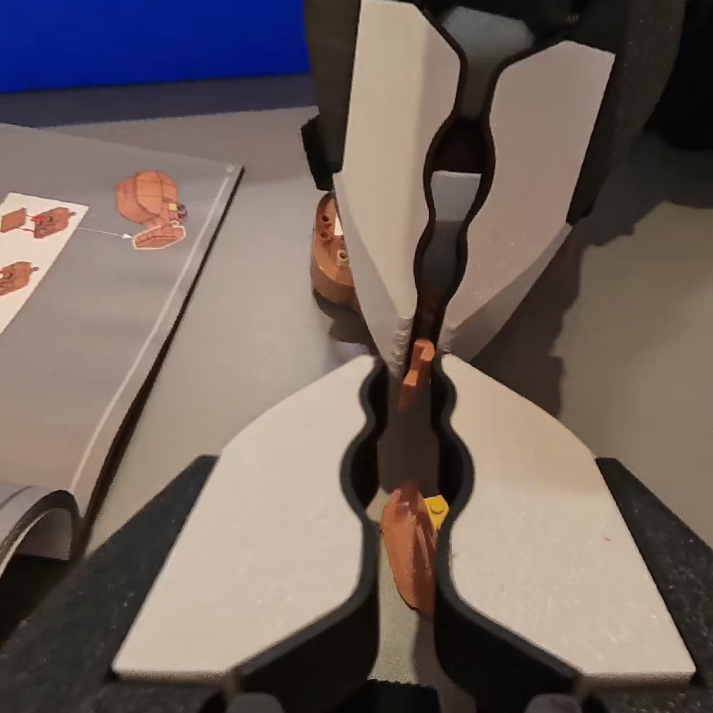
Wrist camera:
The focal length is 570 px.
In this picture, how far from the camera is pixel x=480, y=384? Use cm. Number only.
11.1
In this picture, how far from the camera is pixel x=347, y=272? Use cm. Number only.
22.9
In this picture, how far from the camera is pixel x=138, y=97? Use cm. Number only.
32.5
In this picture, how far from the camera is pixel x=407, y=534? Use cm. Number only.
17.9
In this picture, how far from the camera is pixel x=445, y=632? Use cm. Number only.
6.7
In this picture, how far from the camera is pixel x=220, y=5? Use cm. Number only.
30.6
